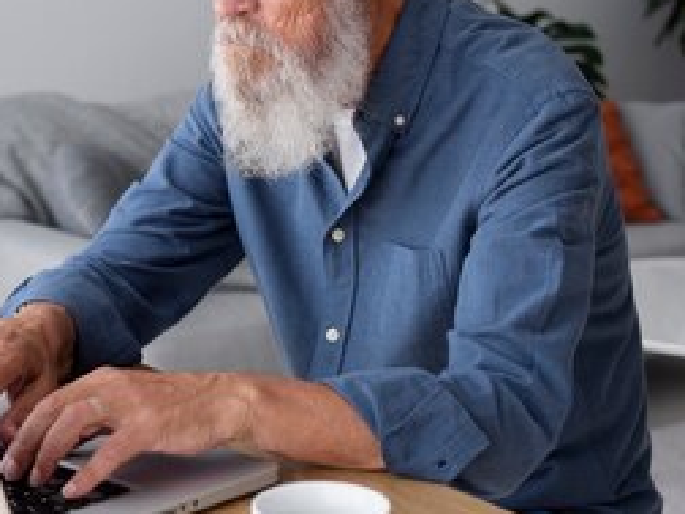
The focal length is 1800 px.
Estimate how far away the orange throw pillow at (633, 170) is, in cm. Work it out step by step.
Endpoints: (602, 100), (651, 223)
True span ≈ 34.1 cm
Span in pixels = sqrt((651 - 602)^2 + (223 - 100)^2) = 132 px
Depth = focal length * true span / span in pixels = 1800 * 34.1 / 132 = 465.0 cm
